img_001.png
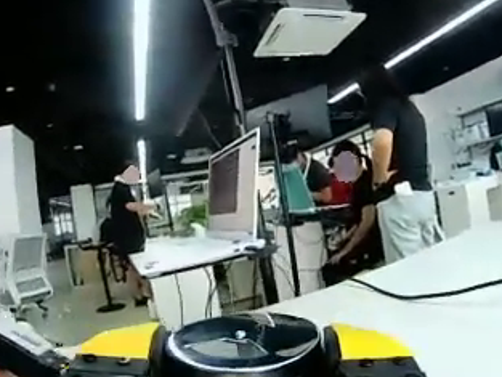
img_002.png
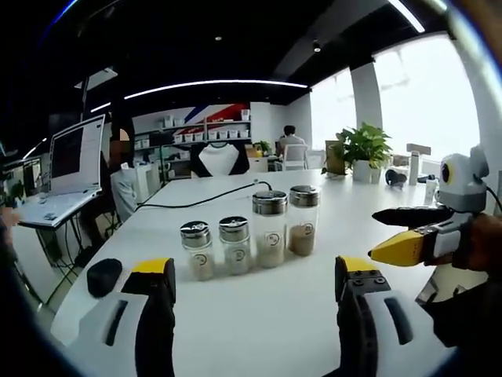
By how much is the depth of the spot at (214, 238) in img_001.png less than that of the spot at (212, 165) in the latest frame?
0.33 meters

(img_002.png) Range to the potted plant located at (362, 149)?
0.79 meters

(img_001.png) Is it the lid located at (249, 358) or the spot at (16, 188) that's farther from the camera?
the spot at (16, 188)

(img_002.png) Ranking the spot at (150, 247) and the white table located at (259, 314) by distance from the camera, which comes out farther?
the spot at (150, 247)

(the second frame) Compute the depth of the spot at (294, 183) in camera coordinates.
0.87 meters

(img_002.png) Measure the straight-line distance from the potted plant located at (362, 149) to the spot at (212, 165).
1.06 meters

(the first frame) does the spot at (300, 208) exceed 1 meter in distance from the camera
yes

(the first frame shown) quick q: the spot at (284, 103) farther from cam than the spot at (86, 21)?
no

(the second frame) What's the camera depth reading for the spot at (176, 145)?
4.74 meters

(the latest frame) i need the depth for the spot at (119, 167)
1.05 meters

